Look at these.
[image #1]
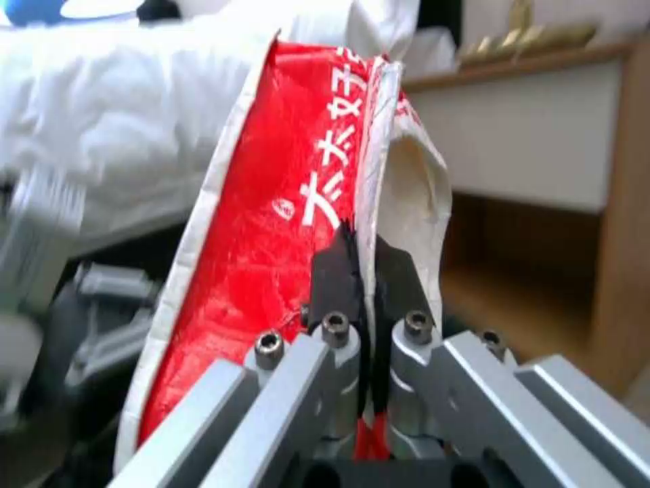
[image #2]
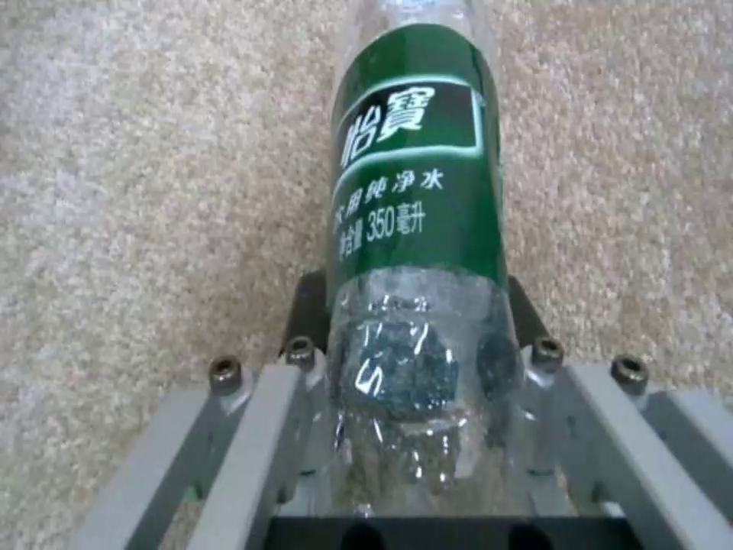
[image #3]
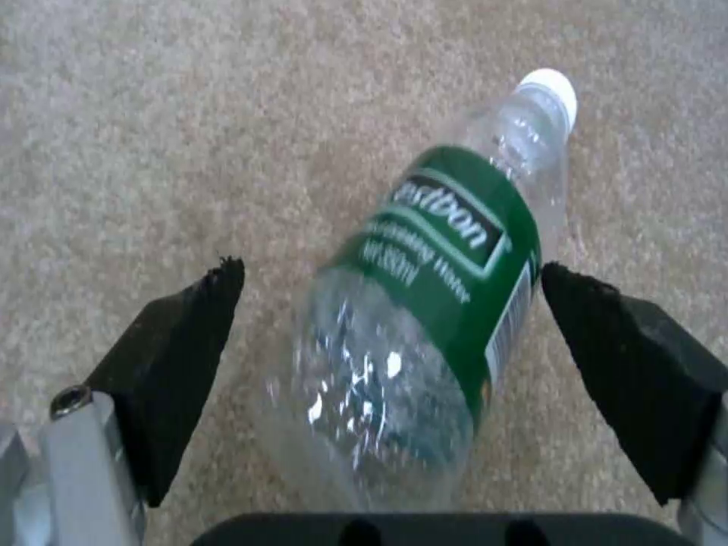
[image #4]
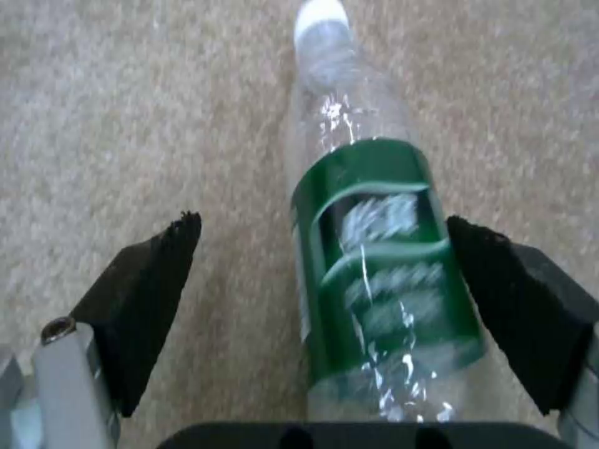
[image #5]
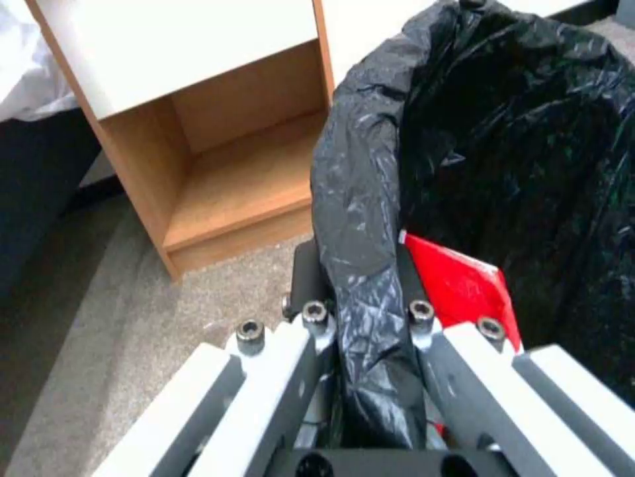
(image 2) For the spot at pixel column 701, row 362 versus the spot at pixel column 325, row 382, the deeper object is the spot at pixel column 701, row 362.
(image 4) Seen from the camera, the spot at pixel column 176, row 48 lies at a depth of 19.4 cm.
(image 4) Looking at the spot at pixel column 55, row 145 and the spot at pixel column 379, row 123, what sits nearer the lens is the spot at pixel column 379, row 123.
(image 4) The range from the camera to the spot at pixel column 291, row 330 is 14.1 cm.
